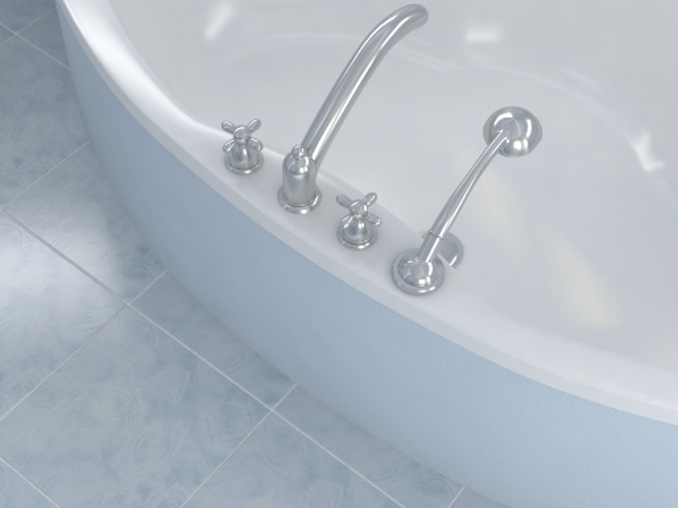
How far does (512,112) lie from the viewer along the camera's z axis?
1.60 m

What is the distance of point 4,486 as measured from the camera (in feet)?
6.26

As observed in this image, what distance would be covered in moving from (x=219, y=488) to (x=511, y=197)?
0.78 m

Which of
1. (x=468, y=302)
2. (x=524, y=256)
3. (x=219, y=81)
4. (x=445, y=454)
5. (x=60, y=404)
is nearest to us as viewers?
(x=468, y=302)

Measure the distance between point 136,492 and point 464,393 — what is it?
57 centimetres

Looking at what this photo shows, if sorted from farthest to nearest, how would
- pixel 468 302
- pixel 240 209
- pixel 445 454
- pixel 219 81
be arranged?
pixel 219 81 > pixel 445 454 > pixel 240 209 > pixel 468 302

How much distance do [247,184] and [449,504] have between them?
2.04 ft

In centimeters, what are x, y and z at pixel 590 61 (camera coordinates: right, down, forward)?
(52, -40, 237)

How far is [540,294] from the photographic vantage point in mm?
2106

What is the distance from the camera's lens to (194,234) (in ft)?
6.35

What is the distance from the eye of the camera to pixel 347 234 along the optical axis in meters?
1.63

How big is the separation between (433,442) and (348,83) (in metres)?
0.61

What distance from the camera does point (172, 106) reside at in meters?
1.78

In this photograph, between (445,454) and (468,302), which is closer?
(468,302)

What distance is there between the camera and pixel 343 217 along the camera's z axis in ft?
5.46

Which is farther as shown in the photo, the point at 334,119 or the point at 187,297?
the point at 187,297

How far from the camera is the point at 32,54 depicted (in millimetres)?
2461

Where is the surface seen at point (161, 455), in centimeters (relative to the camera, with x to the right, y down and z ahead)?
(-28, 32, 194)

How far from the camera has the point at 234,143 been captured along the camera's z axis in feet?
5.46

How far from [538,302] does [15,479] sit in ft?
3.04

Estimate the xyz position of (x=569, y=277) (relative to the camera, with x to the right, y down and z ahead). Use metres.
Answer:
(0.42, 0.04, 2.13)

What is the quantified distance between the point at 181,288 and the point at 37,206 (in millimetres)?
335

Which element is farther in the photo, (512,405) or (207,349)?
(207,349)
